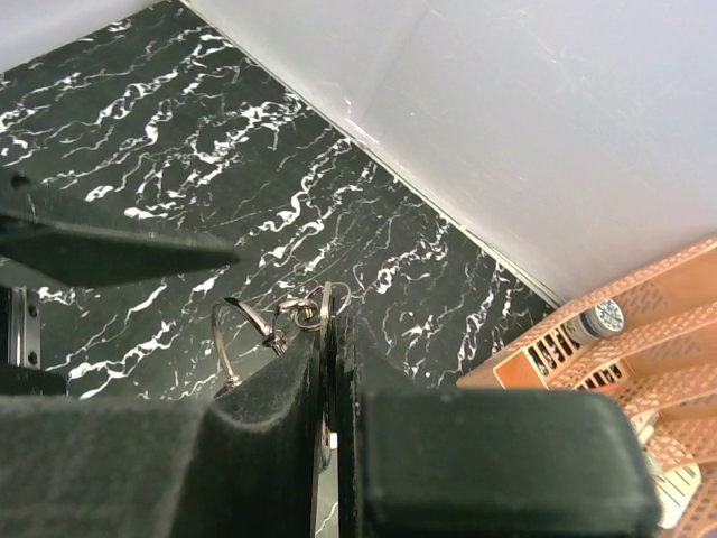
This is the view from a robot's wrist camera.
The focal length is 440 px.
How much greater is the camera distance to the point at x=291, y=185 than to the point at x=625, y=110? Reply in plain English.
About 11.9 cm.

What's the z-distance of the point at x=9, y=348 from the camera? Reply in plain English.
The point at x=9, y=348 sits about 16.6 cm away.

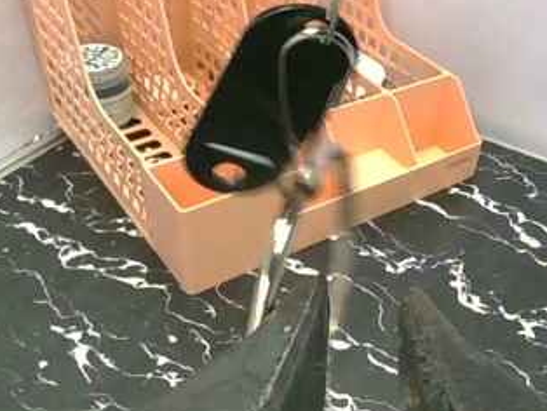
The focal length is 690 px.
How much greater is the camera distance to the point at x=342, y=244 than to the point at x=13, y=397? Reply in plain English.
About 11.4 cm.

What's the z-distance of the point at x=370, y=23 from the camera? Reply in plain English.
The point at x=370, y=23 sits about 76.2 cm away.

